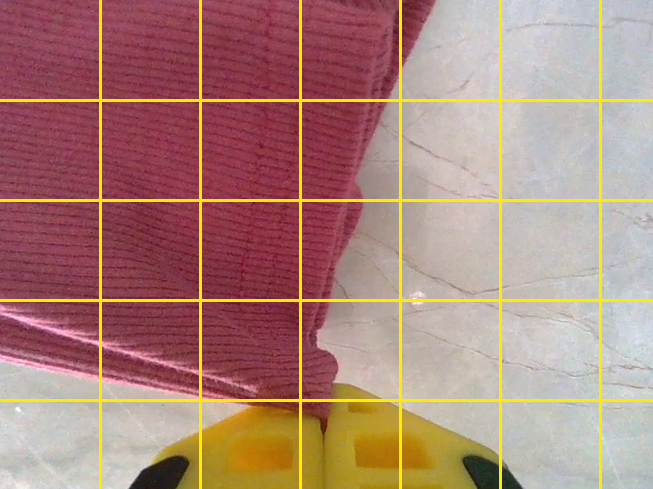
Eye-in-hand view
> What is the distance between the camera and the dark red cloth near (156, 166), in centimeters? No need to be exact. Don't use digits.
eight centimetres
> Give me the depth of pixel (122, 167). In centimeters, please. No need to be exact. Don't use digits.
eight centimetres
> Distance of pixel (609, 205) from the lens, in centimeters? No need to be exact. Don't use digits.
ten centimetres
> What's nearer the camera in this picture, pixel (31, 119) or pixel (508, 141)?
pixel (31, 119)
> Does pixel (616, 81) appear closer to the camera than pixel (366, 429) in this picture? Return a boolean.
false
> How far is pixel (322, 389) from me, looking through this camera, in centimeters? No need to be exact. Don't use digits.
eight centimetres
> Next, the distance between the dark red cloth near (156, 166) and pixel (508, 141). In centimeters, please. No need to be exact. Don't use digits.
seven centimetres
